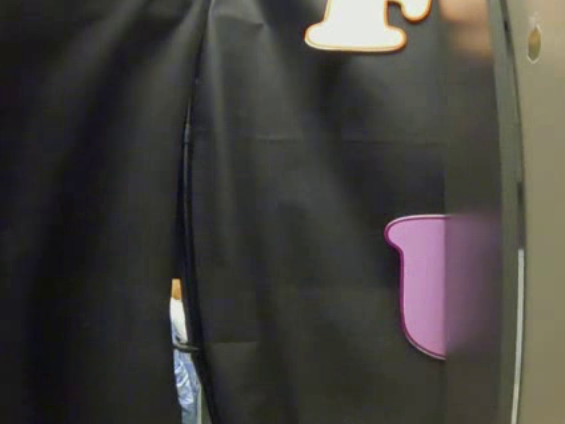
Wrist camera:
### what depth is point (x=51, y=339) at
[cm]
51.4

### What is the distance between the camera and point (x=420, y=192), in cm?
68.4

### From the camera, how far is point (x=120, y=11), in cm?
53.4

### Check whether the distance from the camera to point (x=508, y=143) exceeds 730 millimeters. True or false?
false

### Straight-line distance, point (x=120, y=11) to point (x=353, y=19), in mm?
409

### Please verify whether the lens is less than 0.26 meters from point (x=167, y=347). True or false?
false

